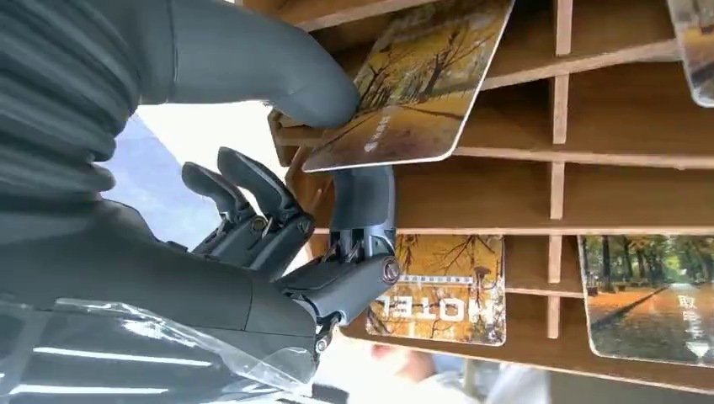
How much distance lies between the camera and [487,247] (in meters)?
0.137

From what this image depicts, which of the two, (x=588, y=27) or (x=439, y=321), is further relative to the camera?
(x=439, y=321)

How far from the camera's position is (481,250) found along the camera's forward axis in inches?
5.40

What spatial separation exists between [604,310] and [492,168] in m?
0.060

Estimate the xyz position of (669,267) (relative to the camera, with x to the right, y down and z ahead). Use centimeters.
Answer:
(10.0, 2.0, 11.6)

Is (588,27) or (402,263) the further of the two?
(402,263)

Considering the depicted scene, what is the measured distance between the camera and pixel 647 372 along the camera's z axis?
0.121 m

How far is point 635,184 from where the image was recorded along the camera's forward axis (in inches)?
4.56

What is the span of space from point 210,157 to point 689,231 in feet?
1.041

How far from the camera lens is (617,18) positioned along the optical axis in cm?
9.7

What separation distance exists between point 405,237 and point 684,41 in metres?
0.100

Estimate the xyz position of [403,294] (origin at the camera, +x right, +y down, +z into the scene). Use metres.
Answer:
(0.018, 0.034, 0.140)

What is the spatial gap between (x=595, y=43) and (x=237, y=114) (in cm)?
23.8

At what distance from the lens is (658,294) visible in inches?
4.48

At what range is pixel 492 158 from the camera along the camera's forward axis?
143 millimetres

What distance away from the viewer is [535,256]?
0.440 feet

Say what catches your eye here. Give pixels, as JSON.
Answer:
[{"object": "hotel key card", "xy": [412, 84]}]
